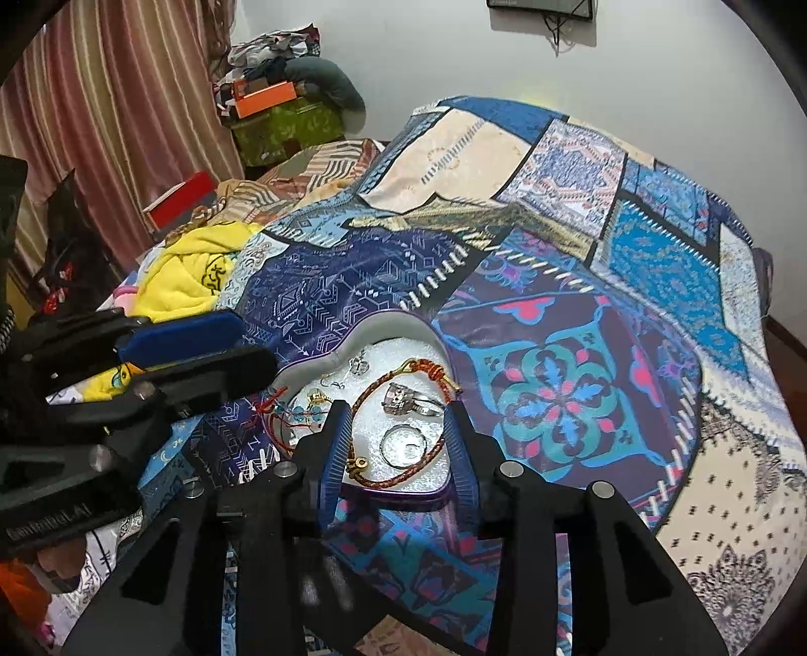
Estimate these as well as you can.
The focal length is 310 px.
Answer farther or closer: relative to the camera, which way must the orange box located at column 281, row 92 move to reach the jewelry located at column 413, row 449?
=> closer
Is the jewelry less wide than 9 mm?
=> no
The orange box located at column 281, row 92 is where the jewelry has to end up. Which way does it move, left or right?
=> left
